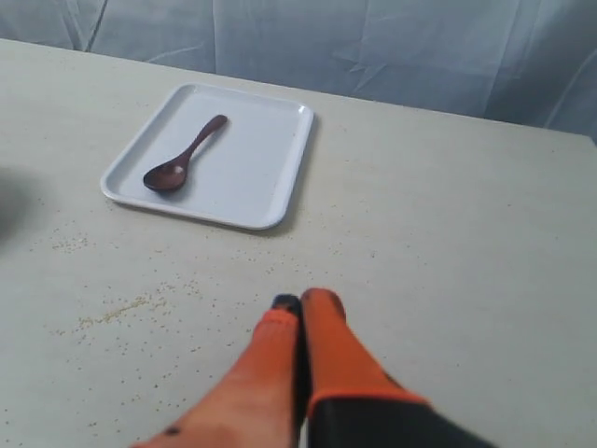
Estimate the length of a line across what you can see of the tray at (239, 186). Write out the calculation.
Actual size ~ 19.2 cm
Edges: (135, 138), (297, 170)
Size in the image = sqrt((297 - 135)**2 + (170 - 138)**2) = 165 px
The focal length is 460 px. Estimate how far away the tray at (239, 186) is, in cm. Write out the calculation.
Distance from the camera = focal length * actual size / size in the image = 460 * 19.2 / 165 = 53.5 cm
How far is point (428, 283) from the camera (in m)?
0.436
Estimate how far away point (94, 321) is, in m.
0.369
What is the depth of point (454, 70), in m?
0.756
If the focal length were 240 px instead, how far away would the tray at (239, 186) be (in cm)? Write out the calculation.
Distance from the camera = focal length * actual size / size in the image = 240 * 19.2 / 165 = 27.9 cm
